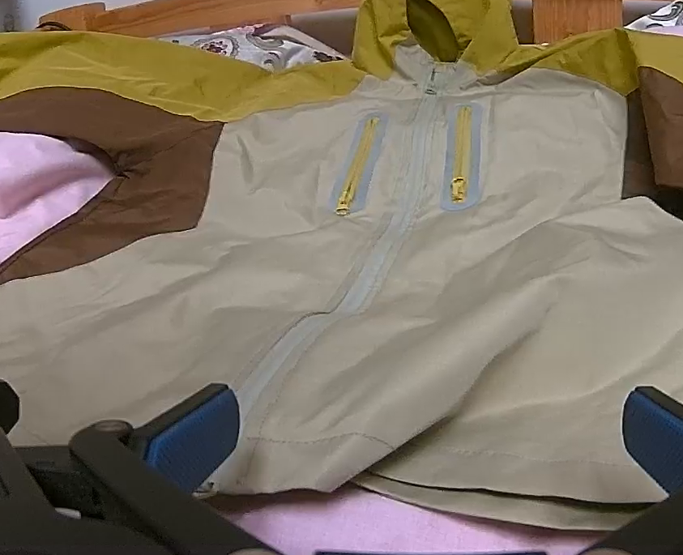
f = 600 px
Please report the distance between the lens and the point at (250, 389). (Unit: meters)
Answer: About 0.236 m
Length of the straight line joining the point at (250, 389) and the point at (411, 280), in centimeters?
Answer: About 16.2 cm
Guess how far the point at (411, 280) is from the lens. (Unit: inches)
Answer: About 14.6 in
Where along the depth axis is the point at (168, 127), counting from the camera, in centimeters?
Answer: About 56.2 cm
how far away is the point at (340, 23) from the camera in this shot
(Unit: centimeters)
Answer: About 76.3 cm
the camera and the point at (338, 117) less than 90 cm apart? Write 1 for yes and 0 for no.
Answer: 1
